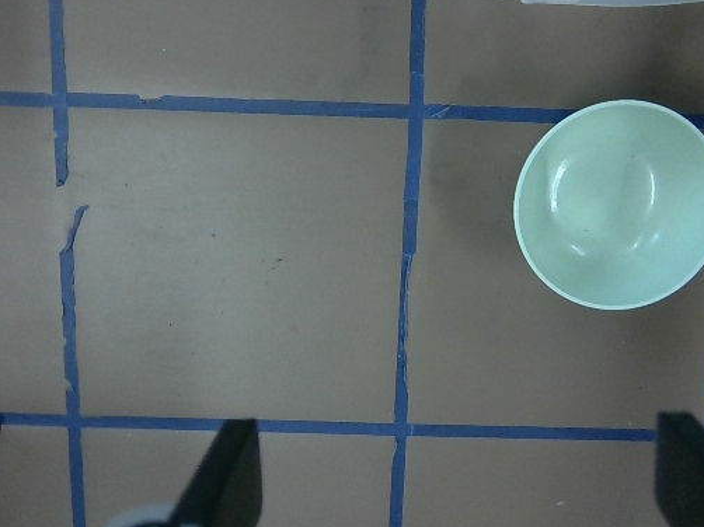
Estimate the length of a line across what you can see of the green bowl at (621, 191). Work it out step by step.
True span ≈ 13.4 cm
Opposite edges: (543, 281), (696, 128)
Apparent span = sqrt((696 - 543)^2 + (281 - 128)^2) = 216 px
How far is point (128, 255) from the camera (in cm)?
46.6
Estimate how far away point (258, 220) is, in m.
0.464
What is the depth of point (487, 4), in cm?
44.4
